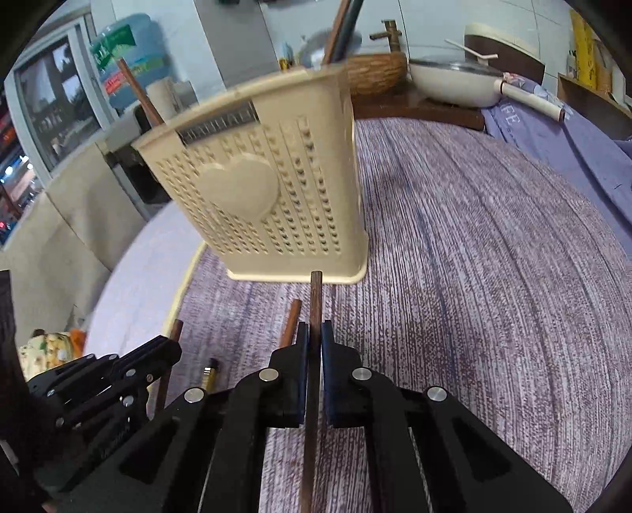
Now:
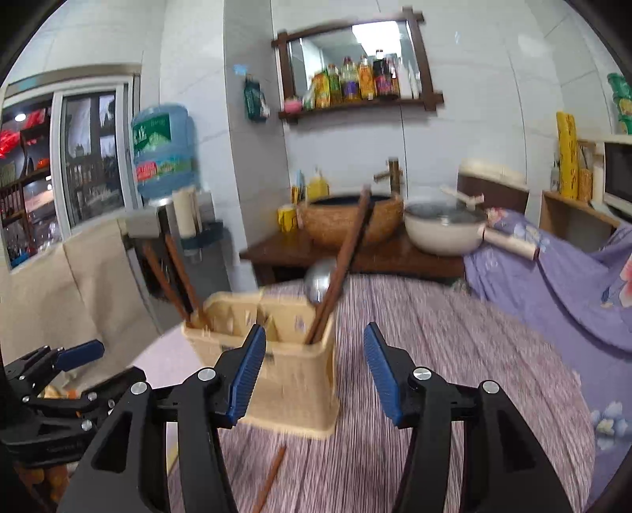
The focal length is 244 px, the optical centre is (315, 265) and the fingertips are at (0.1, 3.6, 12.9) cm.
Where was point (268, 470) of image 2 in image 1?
[278, 342]
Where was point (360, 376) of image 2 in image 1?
[389, 201]
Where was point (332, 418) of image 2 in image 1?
[362, 254]
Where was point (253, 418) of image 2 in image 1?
[253, 274]
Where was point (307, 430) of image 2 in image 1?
[329, 274]
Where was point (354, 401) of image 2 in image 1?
[387, 232]
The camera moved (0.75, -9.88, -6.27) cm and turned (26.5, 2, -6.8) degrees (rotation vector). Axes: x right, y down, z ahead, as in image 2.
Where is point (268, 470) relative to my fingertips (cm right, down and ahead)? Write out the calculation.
In image 1: (278, 342)
Lens distortion: too large to triangulate
Depth ≈ 19.3 cm
Right of the camera ≈ -5.2 cm
Down from the camera ≈ 22.6 cm
Offset = (right, down, depth) − fingertips = (-5.2, 22.6, 19.3) − (0.1, 3.6, 12.9) = (-5.3, 19.0, 6.4) cm
Would the fingertips close on that exact spot? no
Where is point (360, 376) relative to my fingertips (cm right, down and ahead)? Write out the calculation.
In image 1: (389, 201)
Lens distortion: too large to triangulate
Depth ≈ 31.9 cm
Right of the camera ≈ 6.4 cm
Down from the camera ≈ 15.8 cm
Offset = (right, down, depth) − fingertips = (6.4, 15.8, 31.9) − (0.1, 3.6, 12.9) = (6.3, 12.2, 19.0) cm
Would the fingertips close on that exact spot? no
